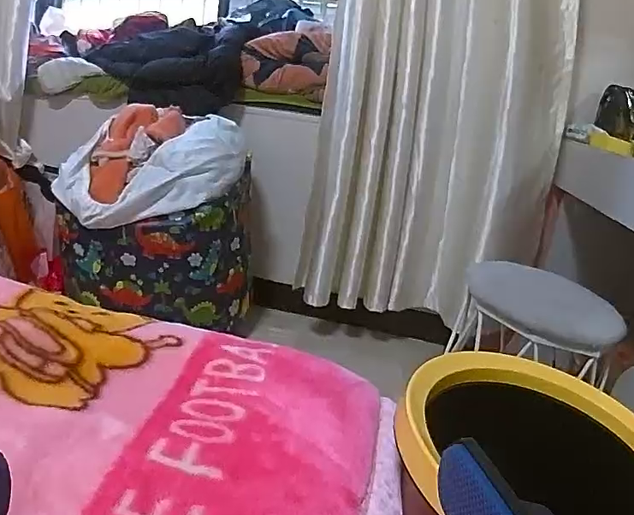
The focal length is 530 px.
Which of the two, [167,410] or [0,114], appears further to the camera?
[0,114]

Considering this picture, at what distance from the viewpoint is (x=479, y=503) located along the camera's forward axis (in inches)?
3.57

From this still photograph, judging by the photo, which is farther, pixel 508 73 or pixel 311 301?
pixel 311 301

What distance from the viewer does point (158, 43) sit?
1.555 meters

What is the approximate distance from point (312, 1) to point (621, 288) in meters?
1.651

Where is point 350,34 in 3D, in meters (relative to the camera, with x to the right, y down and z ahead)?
(0.104, -0.577, 1.288)

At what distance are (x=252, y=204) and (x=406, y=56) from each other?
653mm

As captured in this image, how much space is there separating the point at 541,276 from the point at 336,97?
684 mm

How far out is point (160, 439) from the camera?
325 millimetres

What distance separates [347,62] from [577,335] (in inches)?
34.31

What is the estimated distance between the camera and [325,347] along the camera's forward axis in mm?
1535

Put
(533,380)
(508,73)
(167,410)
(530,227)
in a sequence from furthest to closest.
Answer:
(530,227), (508,73), (533,380), (167,410)

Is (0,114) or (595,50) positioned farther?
(0,114)

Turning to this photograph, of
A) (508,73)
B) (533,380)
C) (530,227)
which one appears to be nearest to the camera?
(533,380)

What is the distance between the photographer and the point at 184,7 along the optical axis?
2121 mm

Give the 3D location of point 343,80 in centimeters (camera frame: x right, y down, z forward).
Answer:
(8.1, -46.1, 133.0)

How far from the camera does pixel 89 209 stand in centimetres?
110.4

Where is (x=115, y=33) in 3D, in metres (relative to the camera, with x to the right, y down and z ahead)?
(-0.693, -0.832, 1.695)

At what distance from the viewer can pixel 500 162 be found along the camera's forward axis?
4.415ft

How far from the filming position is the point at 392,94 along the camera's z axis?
1352 mm

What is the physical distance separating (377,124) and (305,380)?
104.1 cm

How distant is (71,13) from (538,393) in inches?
101.33

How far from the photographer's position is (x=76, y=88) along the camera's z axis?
1.586 meters
